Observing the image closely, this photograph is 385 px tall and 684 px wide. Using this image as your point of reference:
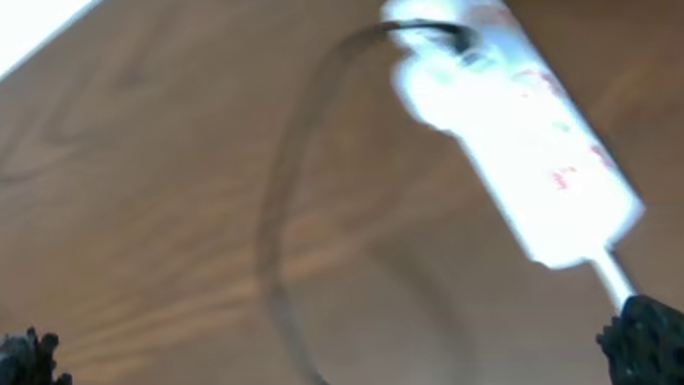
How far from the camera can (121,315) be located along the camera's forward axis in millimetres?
479

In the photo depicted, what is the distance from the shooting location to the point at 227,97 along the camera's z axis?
0.464 meters

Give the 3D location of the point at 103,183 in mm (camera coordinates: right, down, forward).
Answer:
(-220, -9, 504)

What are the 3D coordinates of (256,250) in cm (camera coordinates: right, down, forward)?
(-6.7, 4.4, 43.7)

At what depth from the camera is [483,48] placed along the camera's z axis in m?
0.328

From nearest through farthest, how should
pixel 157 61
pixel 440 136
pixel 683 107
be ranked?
pixel 683 107
pixel 440 136
pixel 157 61

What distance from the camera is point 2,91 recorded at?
0.575 meters

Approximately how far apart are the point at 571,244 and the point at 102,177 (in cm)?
39.7

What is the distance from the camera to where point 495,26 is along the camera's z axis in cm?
33.7

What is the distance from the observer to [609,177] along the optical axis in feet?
1.084

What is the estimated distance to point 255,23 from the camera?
462mm

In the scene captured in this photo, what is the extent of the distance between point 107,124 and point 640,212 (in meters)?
0.440

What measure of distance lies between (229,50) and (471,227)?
9.85 inches

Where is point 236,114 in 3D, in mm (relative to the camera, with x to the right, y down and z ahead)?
(-88, -65, 458)

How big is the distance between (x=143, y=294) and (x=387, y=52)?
0.286 meters

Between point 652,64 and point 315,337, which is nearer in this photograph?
point 652,64

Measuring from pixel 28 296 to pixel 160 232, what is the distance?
166 millimetres

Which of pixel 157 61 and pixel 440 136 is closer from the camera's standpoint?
pixel 440 136

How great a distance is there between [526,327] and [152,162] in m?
0.329

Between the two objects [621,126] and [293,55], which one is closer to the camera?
[621,126]

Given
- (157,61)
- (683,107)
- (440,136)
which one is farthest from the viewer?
(157,61)

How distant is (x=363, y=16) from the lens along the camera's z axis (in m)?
0.425

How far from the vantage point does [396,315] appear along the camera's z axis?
0.390 metres
